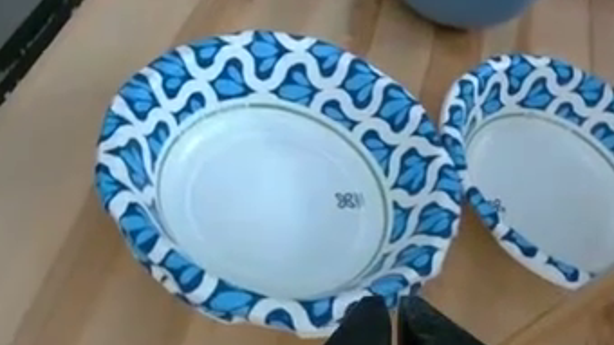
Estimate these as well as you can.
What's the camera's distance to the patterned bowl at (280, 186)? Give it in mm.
335

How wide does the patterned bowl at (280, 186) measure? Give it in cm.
17.6

